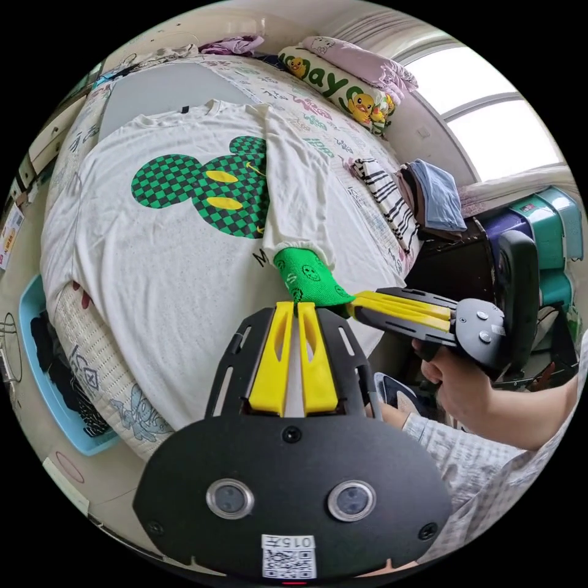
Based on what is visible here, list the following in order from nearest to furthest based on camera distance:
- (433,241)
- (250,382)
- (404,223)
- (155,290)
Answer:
(250,382), (155,290), (404,223), (433,241)

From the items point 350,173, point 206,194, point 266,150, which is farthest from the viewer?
point 350,173

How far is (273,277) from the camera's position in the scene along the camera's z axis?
242 mm

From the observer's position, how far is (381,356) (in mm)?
1248

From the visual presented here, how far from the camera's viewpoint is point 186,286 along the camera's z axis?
0.184m

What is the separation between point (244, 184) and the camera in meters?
0.243

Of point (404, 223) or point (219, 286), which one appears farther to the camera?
point (404, 223)

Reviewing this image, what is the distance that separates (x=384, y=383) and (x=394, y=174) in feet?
3.226

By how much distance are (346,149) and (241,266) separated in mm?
637

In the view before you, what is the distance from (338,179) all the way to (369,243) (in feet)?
0.676

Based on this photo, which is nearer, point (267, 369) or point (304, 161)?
point (267, 369)

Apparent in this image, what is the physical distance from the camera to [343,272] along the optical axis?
32.6 centimetres

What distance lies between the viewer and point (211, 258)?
0.668 feet

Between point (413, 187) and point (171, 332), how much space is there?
105.3 cm

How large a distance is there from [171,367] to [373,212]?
602 mm

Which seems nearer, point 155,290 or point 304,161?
point 155,290

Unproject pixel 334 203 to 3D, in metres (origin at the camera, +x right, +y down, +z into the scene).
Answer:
(0.089, -0.220, 0.350)

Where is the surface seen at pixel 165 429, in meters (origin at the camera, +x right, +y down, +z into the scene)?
(-0.167, 0.165, 0.143)

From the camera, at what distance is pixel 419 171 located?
0.576 m

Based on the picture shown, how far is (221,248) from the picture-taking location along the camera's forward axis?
0.694ft

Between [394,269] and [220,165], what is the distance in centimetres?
50.6

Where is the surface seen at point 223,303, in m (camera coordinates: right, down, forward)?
(-0.090, 0.004, 0.203)

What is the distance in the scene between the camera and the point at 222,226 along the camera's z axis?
216mm
